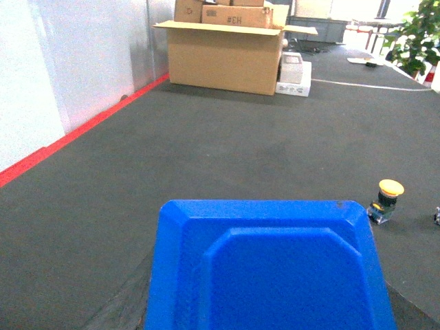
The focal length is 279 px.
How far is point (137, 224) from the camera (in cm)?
49.2
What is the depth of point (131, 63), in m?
1.06
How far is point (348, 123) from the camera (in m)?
0.95
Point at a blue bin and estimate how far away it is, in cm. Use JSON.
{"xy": [268, 269], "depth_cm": 6.3}
